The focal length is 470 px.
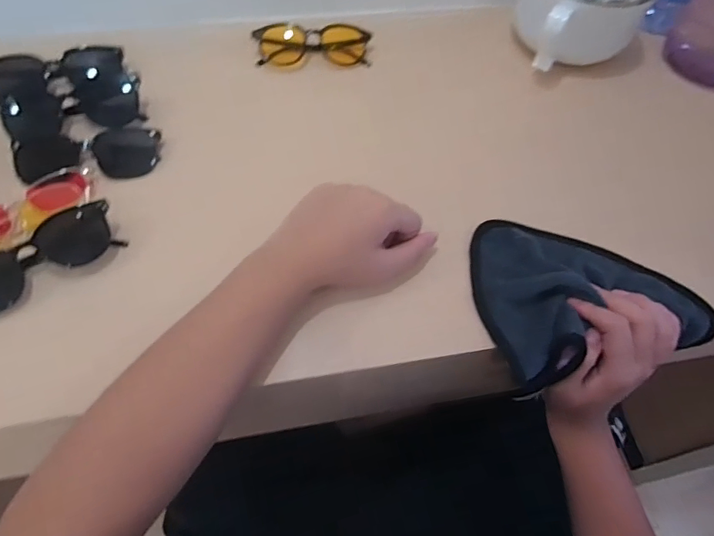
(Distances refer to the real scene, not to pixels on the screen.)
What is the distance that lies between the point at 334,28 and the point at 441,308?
1.227ft

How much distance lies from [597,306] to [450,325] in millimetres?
124

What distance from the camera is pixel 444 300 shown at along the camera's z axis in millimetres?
421

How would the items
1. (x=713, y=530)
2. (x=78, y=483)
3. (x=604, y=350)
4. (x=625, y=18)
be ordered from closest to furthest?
(x=78, y=483), (x=604, y=350), (x=625, y=18), (x=713, y=530)

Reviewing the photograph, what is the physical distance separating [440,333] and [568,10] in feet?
1.243

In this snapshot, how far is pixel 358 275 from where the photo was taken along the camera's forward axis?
397mm

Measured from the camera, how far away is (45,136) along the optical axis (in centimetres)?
57.2

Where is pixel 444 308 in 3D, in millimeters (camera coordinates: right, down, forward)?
(79, 36, 418)

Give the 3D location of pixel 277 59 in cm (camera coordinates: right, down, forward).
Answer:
(-9.5, -25.2, 56.9)

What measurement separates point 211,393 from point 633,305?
0.347 m

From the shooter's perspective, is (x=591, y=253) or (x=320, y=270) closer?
(x=320, y=270)

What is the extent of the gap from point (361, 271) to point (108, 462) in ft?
0.724

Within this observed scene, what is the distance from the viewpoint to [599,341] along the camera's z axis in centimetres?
38.8

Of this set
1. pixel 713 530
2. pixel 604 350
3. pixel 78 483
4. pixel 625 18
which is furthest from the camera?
pixel 713 530

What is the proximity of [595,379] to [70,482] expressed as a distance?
0.390m

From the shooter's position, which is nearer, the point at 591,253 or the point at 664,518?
the point at 591,253

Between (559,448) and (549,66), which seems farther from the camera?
(549,66)

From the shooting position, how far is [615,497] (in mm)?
427

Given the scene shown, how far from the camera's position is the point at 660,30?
64.3cm

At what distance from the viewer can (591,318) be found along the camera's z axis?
39.5 centimetres

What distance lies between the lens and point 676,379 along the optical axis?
1.004m

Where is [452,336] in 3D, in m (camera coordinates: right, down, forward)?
(0.083, 0.059, 0.406)

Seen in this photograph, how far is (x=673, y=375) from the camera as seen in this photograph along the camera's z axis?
1008 mm
